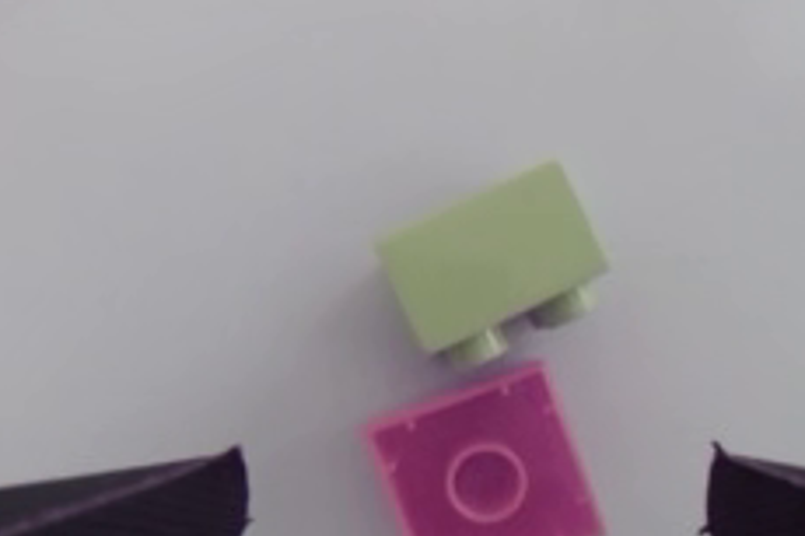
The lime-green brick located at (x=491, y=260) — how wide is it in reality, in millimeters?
20 mm

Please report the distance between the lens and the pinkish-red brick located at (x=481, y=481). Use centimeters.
Estimated at 12.8 cm.

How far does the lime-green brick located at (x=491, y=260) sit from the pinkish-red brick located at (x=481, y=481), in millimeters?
The distance is about 38 mm.

